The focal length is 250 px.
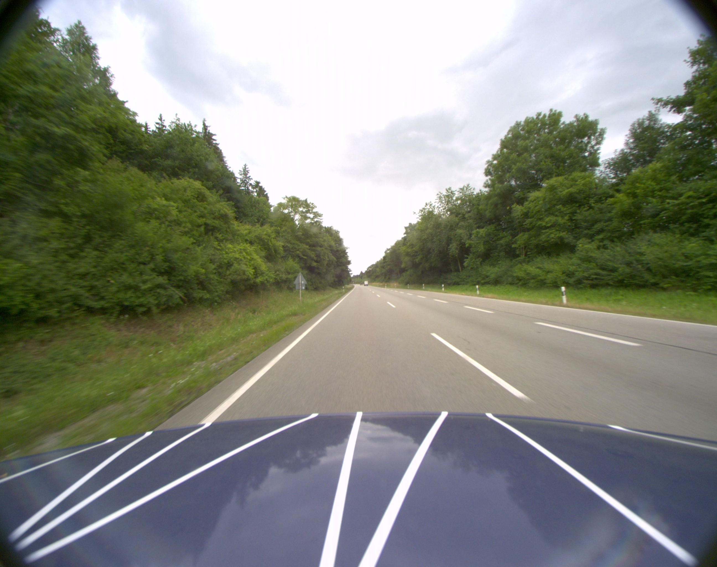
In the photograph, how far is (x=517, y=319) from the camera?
32.9ft

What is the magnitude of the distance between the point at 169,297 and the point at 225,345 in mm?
3313

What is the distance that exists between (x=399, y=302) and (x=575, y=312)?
36.0 feet

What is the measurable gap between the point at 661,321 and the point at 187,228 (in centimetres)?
1898

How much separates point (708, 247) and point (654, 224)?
10.1ft

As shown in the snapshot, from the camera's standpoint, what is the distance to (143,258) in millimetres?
7405

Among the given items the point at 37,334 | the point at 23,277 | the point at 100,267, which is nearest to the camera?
the point at 23,277

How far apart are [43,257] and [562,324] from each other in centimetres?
1492

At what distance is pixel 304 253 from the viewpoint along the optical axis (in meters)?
31.4

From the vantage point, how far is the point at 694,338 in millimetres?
6463

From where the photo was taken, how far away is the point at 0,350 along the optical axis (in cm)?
470

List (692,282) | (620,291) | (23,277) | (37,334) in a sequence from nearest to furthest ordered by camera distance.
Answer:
(23,277)
(37,334)
(692,282)
(620,291)

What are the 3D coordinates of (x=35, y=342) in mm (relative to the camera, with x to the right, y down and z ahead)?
(-6621, 1155, 5144)

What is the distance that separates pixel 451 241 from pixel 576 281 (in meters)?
27.8

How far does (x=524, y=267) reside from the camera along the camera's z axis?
23927 millimetres

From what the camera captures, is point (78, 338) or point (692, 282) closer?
point (78, 338)

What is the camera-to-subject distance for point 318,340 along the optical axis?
751 centimetres

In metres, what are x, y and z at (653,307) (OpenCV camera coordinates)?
(14.01, 1.00, 12.00)

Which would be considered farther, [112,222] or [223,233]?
[223,233]

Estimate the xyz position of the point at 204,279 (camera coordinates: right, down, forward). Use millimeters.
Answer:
(-6741, -311, 10878)

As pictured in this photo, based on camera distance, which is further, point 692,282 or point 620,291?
point 620,291

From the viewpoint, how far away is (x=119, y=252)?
681 cm

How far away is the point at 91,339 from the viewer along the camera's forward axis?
19.8 ft
